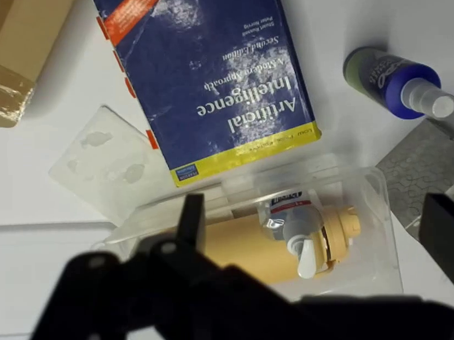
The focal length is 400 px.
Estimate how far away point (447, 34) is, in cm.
48.1
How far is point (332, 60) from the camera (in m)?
0.49
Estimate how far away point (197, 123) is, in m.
0.46
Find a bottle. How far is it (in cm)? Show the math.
Pixel: (394, 80)
Edges: (391, 112), (409, 61)
Size in the image = sqrt((409 - 391)^2 + (112 - 61)^2) = 54 px
Real size ≈ 4.8 cm
Depth = focal length * real size / size in the image = 400 * 4.8 / 54 = 35.6 cm
